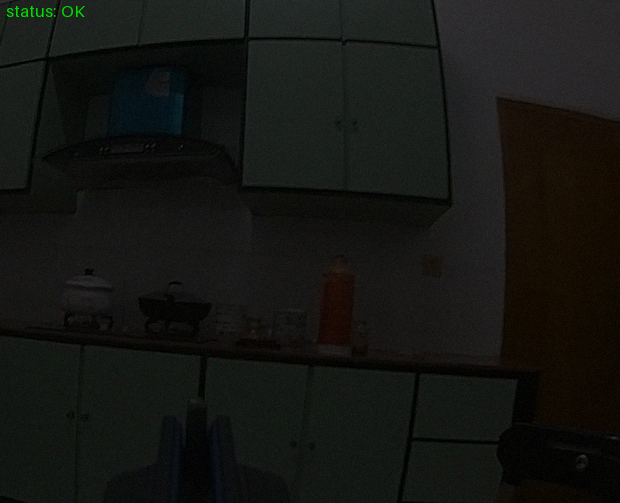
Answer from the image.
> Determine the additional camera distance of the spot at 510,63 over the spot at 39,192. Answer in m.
Roughly 0.41 m.
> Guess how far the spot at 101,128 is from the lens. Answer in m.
Around 2.41 m.
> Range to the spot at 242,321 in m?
Estimated at 1.82 m.
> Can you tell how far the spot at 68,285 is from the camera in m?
That's 1.95 m.
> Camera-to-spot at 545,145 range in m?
That's 2.36 m.
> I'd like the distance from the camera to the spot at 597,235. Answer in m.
That's 2.31 m.
